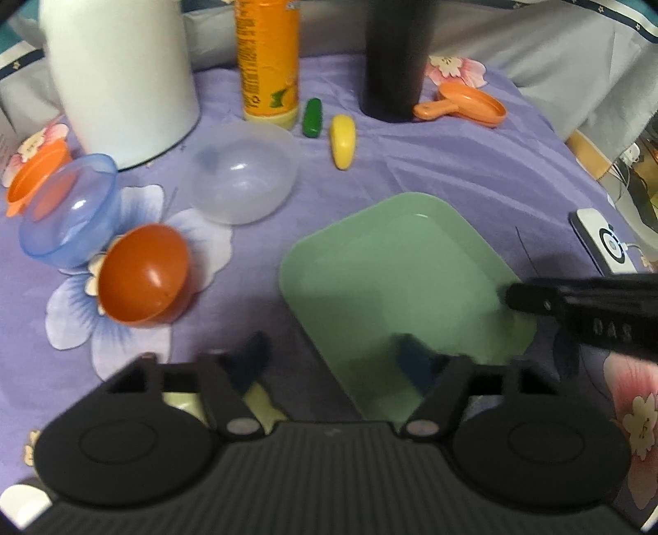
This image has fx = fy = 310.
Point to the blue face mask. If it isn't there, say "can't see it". can't see it
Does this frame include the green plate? Yep
